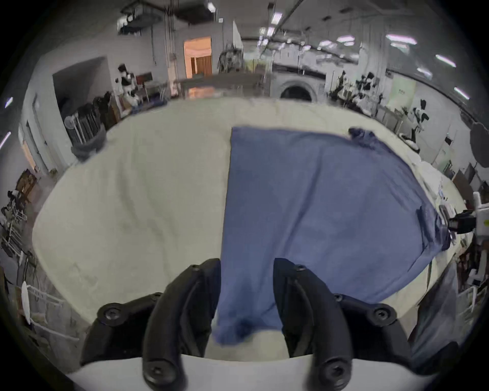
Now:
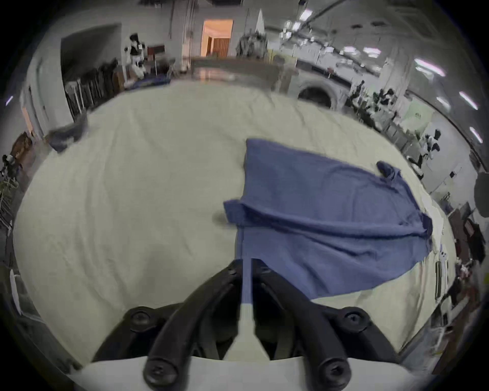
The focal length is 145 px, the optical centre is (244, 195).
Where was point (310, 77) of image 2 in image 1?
[287, 77]
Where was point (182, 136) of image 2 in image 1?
[188, 131]
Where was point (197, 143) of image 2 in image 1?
[198, 133]
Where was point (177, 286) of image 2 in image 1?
[190, 199]
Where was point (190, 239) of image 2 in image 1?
[199, 175]
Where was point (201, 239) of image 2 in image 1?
[206, 173]
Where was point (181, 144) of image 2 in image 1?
[188, 135]
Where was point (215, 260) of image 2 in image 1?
[215, 182]
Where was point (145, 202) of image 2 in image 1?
[168, 164]
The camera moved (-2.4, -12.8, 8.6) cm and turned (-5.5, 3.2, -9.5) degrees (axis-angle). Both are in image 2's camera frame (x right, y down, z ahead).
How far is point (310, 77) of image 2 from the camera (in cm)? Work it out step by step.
Match in image 1: (287, 77)
Lens distortion: too large to triangulate
Depth ~ 89.3 cm
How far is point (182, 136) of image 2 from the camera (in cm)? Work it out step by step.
Match in image 1: (188, 131)
Lens distortion: too large to triangulate
Depth ~ 26.3 cm
